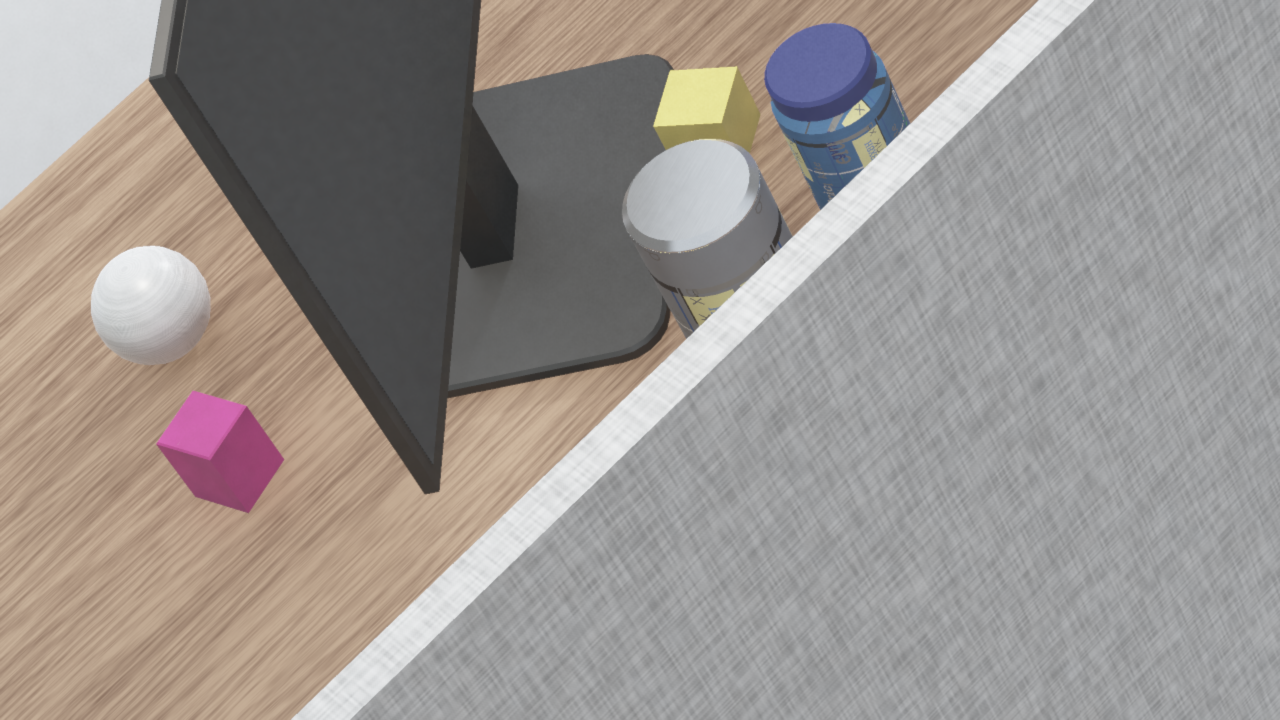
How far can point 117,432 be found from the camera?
2.082 m

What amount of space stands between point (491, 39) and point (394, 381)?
1.387 feet

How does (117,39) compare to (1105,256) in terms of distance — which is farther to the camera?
(117,39)

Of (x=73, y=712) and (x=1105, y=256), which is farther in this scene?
(x=73, y=712)

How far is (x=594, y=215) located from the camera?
6.697 feet

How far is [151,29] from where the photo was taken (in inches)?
98.77

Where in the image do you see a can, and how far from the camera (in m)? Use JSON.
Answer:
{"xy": [702, 225], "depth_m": 1.866}

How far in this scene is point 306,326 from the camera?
2.081 meters

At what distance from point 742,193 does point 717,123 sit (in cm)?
14.6

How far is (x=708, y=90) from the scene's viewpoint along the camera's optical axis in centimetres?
202.6

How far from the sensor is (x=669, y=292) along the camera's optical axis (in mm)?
1905

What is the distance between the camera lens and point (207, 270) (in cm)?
213.7

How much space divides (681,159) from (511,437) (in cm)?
18.5

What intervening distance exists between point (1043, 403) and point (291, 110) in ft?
1.331

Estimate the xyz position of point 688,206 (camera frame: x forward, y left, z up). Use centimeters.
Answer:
(187.8, -2.4, 7.7)

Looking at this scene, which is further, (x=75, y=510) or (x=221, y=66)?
(x=75, y=510)

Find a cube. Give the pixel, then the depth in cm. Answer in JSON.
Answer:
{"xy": [707, 108], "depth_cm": 201.8}

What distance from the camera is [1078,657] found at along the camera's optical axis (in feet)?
5.411

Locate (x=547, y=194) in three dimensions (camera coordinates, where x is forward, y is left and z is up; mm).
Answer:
(2064, 51, 92)
